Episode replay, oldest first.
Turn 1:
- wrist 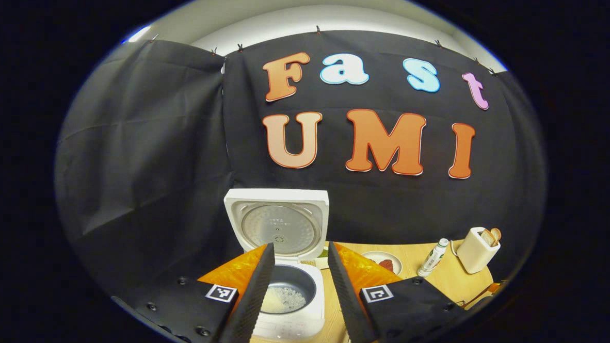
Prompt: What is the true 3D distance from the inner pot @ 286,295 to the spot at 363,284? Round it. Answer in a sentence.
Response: As the crow flies, the inner pot @ 286,295 to the spot at 363,284 is 18 inches.

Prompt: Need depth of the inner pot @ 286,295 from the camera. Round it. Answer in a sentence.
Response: The camera sees the inner pot @ 286,295 at a depth of 14 inches.

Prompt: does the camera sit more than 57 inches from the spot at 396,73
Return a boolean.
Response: False

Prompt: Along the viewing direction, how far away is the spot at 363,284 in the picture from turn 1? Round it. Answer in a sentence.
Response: The spot at 363,284 in the picture from turn 1 sits 3 inches from the camera.

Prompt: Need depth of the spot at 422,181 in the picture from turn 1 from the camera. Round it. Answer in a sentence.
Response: The spot at 422,181 in the picture from turn 1 sits 25 inches from the camera.

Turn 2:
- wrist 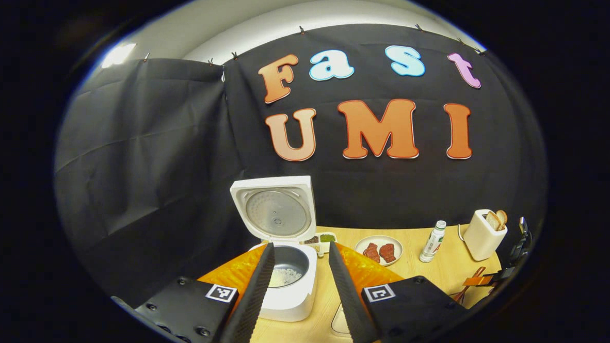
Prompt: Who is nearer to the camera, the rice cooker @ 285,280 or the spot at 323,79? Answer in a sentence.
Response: Comparing the rice cooker @ 285,280 and the spot at 323,79, the smaller distance from the camera belongs to the rice cooker @ 285,280.

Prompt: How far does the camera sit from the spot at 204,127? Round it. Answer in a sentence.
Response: Looking through the camera, the spot at 204,127 is about 34 inches away.

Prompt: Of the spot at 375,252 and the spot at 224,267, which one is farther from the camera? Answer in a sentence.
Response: When the spot at 224,267 and the spot at 375,252 are compared by camera distance, the farther is the spot at 375,252.

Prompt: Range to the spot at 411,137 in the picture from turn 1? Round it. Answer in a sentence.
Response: The z-distance from the camera to the spot at 411,137 in the picture from turn 1 is 24 inches.

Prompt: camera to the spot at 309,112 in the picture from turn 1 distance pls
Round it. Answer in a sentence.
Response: Along the camera's viewing axis, the spot at 309,112 in the picture from turn 1 is 31 inches out.

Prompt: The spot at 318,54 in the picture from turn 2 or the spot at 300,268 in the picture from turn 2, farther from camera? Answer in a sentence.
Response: From the camera's viewpoint, the farther of the spot at 318,54 in the picture from turn 2 and the spot at 300,268 in the picture from turn 2 is the spot at 318,54 in the picture from turn 2.

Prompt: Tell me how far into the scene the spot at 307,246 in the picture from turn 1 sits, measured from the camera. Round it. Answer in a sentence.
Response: The depth of the spot at 307,246 in the picture from turn 1 is 15 inches.

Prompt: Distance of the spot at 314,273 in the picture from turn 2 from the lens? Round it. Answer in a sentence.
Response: The z-distance from the camera to the spot at 314,273 in the picture from turn 2 is 14 inches.

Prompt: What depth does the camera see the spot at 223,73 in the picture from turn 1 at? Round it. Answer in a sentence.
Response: From the look of it, the spot at 223,73 in the picture from turn 1 is 35 inches from the camera.

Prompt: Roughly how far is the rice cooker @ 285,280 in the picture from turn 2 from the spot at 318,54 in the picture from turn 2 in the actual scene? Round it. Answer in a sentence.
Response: Taking depth into account, the rice cooker @ 285,280 in the picture from turn 2 and the spot at 318,54 in the picture from turn 2 are 47 inches apart.

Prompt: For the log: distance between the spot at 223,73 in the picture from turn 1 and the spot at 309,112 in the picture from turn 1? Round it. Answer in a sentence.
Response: The direct distance between the spot at 223,73 in the picture from turn 1 and the spot at 309,112 in the picture from turn 1 works out to 31 inches.

